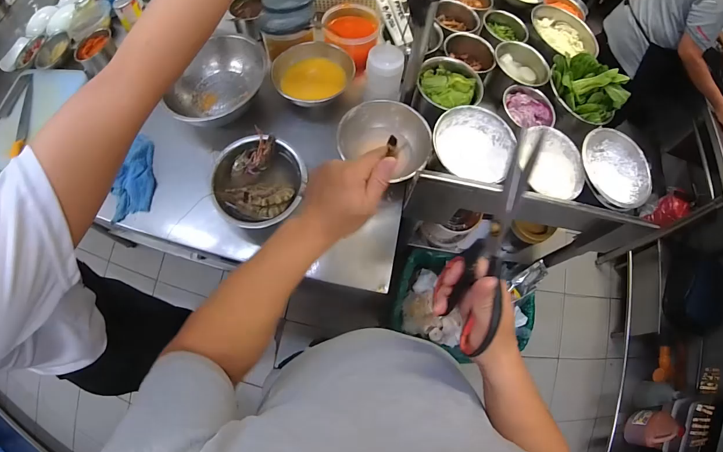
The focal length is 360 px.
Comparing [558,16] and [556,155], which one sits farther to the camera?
[558,16]

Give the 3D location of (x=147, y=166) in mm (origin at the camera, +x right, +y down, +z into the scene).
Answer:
(-450, -116, 649)

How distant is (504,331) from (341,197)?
22.4 centimetres

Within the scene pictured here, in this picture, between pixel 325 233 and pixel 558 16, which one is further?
pixel 558 16

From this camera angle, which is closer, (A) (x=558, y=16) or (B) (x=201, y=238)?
(B) (x=201, y=238)

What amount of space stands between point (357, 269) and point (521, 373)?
1.195 feet

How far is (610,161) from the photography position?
0.62 metres

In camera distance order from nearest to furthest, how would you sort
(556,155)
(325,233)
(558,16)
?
(325,233)
(556,155)
(558,16)

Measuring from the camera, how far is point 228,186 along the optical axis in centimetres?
61.1

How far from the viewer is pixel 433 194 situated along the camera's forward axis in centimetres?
92.4

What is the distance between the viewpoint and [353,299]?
4.559 feet

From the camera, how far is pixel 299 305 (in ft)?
4.56

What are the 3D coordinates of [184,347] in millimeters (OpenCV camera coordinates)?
(-187, 135, 337)

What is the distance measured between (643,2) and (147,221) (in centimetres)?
174.4

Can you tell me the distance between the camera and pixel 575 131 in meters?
0.70

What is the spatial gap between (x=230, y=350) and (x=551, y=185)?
23.56 inches

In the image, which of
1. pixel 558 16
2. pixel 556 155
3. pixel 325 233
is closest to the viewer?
pixel 325 233

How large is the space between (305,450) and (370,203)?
0.27 m

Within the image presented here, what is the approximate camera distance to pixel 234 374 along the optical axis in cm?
37.1

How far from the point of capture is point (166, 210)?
63.2 centimetres

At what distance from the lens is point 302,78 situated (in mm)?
731

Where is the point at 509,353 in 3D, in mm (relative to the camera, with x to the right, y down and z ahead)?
(153, 136, 336)

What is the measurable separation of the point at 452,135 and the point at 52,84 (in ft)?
4.11
